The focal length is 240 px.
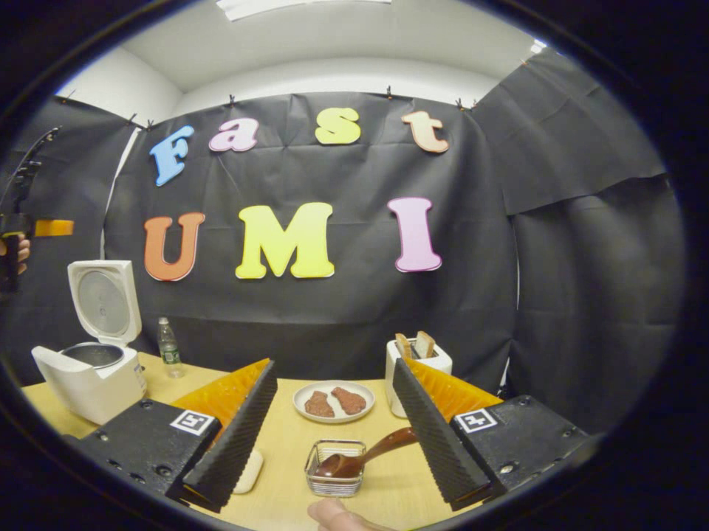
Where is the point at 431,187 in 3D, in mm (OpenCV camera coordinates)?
(304, -340, 847)

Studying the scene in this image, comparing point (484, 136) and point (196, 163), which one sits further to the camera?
point (484, 136)

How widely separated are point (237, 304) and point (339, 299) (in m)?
0.364

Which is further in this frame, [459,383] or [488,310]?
[488,310]

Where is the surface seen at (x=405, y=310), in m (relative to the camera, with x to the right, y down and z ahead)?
(0.182, 0.176, 0.809)

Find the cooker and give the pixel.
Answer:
(90, 376)

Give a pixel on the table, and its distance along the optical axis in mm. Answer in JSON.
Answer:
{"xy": [286, 442], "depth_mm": 323}

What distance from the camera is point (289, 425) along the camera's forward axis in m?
0.385

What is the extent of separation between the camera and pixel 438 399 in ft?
0.309

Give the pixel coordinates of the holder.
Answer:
(336, 478)

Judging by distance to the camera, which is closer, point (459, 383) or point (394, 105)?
point (459, 383)

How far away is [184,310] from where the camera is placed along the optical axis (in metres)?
0.724

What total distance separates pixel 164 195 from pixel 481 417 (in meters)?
1.181

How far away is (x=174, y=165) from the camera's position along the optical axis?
76.1cm

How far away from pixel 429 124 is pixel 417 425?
121.2 cm

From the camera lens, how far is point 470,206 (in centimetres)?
85.9

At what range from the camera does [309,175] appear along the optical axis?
849mm

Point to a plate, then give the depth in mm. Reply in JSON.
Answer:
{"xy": [334, 400], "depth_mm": 506}

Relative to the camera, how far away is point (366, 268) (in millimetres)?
812

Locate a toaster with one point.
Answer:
(396, 375)

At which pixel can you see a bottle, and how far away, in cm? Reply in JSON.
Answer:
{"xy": [168, 346], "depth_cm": 51.3}

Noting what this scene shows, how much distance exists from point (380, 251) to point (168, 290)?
0.835 metres

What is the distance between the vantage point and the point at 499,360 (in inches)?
32.15
